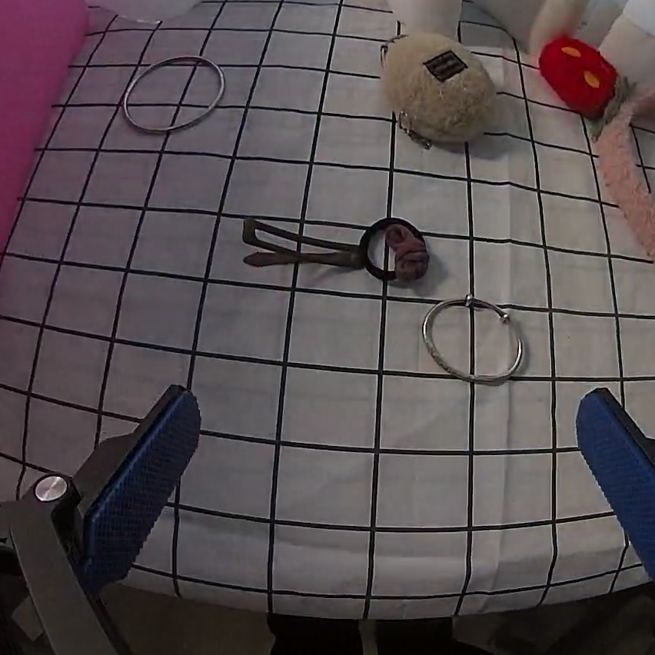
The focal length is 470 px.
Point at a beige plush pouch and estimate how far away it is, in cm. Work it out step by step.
Pixel: (440, 91)
Edges: (382, 87), (496, 91)
Size in pixels = sqrt((496 - 382)^2 + (91 - 87)^2) = 114 px
Real size ≈ 6.9 cm
Depth = focal length * real size / size in pixels = 470 * 6.9 / 114 = 28.4 cm
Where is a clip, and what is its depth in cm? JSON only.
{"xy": [344, 252], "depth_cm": 25.2}
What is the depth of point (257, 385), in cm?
21.9
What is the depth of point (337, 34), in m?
0.322
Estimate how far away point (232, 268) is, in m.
0.241
